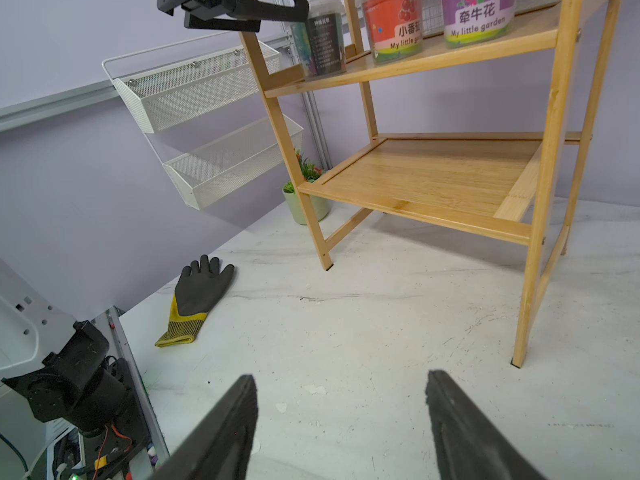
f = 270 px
Input: Along the direction of approach, how far does the seed container located at (320, 37) lie ahead of the tips?
Output: The seed container located at (320, 37): 0.309 meters.
Input: So is the seed container located at (320, 37) left of the fingers, or right of them?
Output: From what I can see, left.
Input: Robot, how far up or down in your own frame do you need to shift to line up with the seed container located at (320, 37)?
Output: You need 0.134 meters up.
